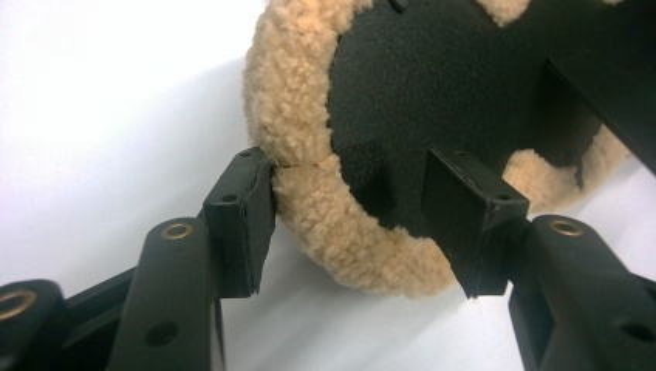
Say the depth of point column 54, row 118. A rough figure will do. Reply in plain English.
Roughly 6 inches.
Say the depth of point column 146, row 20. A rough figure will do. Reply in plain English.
Roughly 7 inches.
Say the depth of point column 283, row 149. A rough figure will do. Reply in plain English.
Roughly 4 inches.
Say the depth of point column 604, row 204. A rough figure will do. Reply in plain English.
Roughly 8 inches.
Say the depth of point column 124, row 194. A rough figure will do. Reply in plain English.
Roughly 5 inches.
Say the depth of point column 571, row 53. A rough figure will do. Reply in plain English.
Roughly 6 inches.
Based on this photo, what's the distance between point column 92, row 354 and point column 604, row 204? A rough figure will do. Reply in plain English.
I'd say 10 inches.
